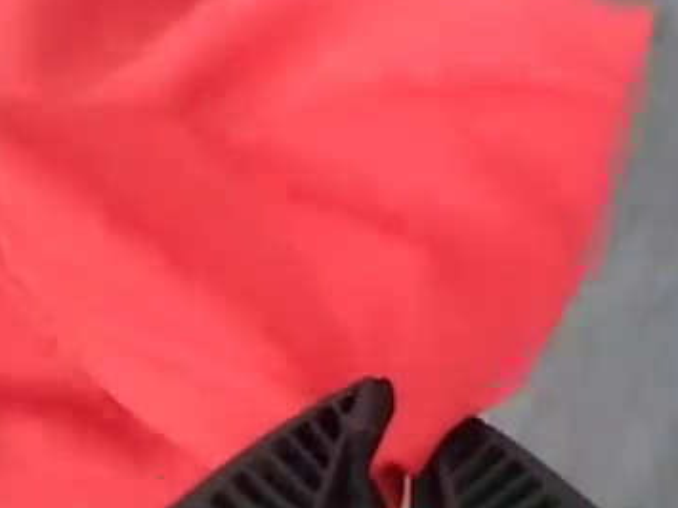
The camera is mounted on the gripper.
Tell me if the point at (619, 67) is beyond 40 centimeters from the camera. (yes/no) No.
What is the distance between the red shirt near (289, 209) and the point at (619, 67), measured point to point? 10.1 centimeters.
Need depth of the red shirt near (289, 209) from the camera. 23.9 centimeters.
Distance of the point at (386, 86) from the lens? 23.9 centimeters.
